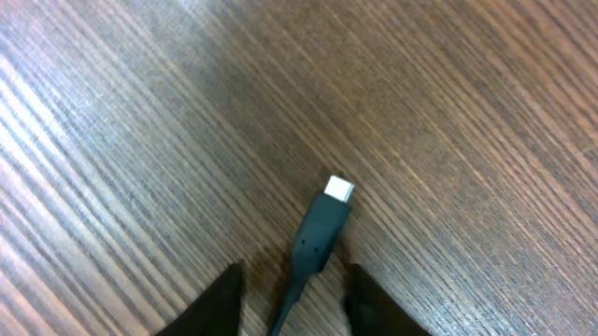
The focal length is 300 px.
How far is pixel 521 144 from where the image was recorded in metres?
0.094

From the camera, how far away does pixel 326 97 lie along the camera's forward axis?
0.097 m

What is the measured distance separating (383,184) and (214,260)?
61 mm

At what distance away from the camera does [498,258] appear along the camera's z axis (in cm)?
9.5

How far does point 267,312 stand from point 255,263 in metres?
0.017

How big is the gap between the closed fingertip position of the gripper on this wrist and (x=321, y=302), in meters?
0.014

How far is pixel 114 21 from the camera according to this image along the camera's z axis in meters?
0.100

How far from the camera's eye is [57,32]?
4.01 inches

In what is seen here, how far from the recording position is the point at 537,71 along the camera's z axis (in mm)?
93

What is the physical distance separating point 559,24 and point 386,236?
84 mm

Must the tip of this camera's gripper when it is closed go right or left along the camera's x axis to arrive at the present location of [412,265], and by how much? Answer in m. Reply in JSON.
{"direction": "right", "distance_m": 0.038}

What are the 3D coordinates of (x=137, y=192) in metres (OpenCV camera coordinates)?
(-0.053, 0.009, 0.102)

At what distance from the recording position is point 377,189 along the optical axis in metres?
0.097

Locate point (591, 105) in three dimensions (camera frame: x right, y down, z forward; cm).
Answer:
(9.1, -1.9, 9.2)

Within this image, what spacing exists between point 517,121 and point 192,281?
0.383ft

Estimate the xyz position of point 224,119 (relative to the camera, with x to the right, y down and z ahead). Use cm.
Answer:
(-2.3, -1.5, 9.9)

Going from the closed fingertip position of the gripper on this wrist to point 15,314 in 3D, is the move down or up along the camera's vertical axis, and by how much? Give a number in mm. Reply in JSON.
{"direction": "down", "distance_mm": 17}

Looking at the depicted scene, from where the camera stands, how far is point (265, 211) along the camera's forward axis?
99 mm

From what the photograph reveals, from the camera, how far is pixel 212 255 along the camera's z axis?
0.331 ft

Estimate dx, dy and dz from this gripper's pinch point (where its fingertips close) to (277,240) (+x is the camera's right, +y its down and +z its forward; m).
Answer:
(-0.006, -0.011, 0.005)

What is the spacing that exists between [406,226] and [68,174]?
0.378 ft
